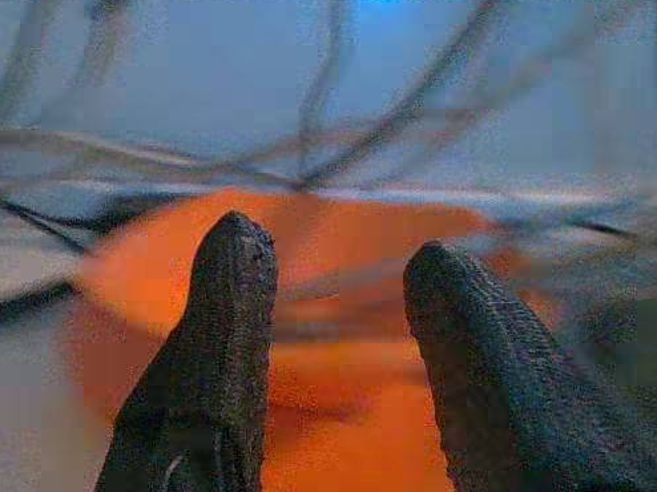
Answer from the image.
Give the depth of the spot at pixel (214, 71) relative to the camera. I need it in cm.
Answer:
40.4 cm
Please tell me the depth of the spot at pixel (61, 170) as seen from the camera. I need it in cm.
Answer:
42.8 cm
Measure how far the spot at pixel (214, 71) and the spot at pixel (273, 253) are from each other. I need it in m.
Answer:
0.340 m
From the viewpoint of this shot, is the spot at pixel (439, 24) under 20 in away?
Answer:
yes
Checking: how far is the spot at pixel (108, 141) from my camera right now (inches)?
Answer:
16.6 in
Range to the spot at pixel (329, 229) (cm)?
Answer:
32.9 cm
